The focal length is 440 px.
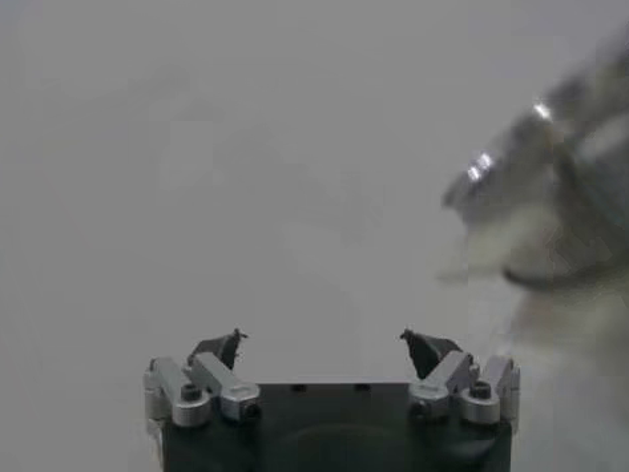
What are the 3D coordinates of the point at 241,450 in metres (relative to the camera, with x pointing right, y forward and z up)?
(-0.023, 0.133, -0.066)

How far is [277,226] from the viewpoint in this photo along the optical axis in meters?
0.608

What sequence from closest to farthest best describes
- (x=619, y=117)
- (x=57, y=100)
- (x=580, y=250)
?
(x=619, y=117)
(x=580, y=250)
(x=57, y=100)

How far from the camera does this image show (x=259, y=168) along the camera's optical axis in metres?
0.605

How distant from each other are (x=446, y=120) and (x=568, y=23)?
22.1 centimetres

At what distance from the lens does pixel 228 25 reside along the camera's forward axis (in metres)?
0.600

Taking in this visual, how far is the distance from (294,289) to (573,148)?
1.421 feet

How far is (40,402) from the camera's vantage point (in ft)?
1.966

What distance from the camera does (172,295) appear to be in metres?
0.604

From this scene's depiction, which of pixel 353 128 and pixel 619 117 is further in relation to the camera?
pixel 353 128

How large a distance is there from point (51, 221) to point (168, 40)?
0.982 ft

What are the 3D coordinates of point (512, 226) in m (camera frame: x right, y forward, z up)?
(0.114, 0.255, 0.005)

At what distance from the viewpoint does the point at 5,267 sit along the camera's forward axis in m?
0.593

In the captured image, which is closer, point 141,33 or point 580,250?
point 580,250

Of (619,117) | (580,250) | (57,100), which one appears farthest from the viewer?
(57,100)

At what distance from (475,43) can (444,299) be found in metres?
0.360

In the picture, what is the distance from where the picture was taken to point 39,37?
59.4 centimetres

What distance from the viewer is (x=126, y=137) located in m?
0.597

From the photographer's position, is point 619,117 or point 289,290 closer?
point 619,117

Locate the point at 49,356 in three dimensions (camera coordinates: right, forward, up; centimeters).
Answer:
(-37.3, 59.8, -17.0)

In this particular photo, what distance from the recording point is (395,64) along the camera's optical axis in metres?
0.611

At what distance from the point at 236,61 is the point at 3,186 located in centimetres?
36.8

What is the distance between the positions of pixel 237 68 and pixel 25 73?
29.4 cm
